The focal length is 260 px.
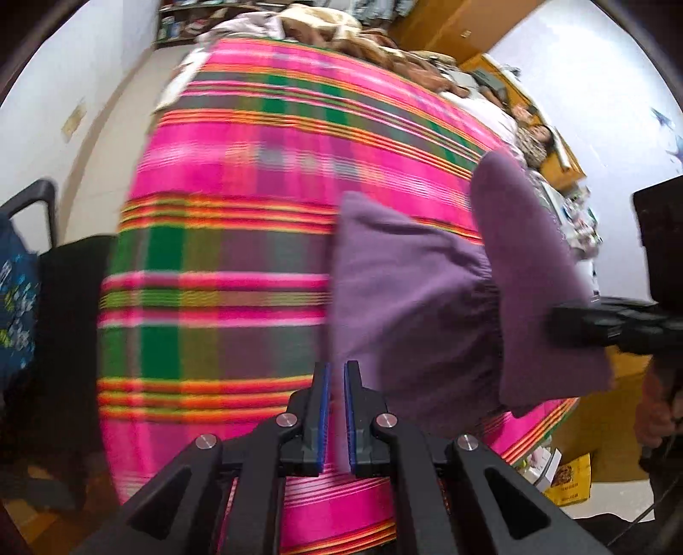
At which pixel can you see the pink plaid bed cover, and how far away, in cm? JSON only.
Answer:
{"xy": [234, 170], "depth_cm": 19.9}

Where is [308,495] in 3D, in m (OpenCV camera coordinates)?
(-0.022, 0.143, 0.149)

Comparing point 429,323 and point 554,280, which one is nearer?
point 554,280

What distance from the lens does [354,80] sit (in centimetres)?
31.9

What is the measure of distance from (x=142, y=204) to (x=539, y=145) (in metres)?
1.813

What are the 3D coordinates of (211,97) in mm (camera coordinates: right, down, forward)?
(-147, -233, 211)

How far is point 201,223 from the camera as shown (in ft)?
0.576

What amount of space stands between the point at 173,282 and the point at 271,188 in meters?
0.114

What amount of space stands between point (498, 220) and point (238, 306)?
0.573 ft

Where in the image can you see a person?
(538, 137)

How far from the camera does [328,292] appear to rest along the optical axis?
7.81 inches

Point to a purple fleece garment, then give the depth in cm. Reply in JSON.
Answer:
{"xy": [405, 299], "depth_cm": 18.9}

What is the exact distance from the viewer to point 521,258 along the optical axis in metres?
0.116

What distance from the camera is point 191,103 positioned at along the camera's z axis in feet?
0.654

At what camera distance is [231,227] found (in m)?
0.185

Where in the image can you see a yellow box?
(567, 477)

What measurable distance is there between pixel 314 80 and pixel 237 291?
12.92 inches

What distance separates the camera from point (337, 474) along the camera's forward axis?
161 millimetres

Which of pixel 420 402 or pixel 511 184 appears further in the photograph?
pixel 420 402

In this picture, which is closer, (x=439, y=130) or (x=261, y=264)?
(x=261, y=264)

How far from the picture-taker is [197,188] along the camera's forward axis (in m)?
0.181
